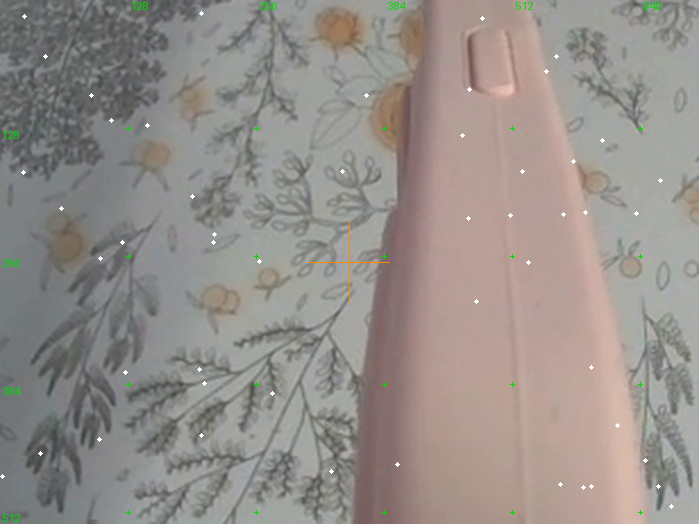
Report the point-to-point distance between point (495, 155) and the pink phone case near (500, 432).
2.5 cm
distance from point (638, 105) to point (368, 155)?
11.0 cm
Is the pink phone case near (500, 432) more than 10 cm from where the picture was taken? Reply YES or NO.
NO
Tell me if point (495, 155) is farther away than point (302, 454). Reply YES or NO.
NO
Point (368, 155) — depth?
38.6 cm
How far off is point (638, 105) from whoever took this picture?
38.4 cm
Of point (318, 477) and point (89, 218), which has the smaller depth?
point (318, 477)
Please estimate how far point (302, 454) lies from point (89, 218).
12.4 cm
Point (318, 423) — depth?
34.3 cm
